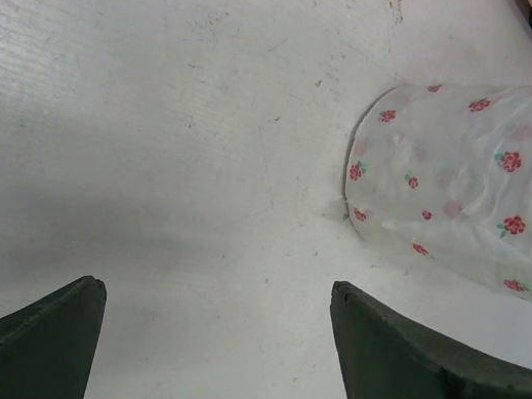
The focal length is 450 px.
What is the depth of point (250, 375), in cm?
27.5
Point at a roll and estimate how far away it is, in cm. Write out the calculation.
Pixel: (481, 161)
Edge pixels: (463, 275), (520, 86)
Apparent span = √((520 - 463)² + (275 - 86)²) = 197 px
True span ≈ 9.5 cm
Distance from the camera = focal length × true span / apparent span = 450 × 9.5 / 197 = 21.7 cm
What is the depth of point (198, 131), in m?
0.210
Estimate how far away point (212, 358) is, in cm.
25.4
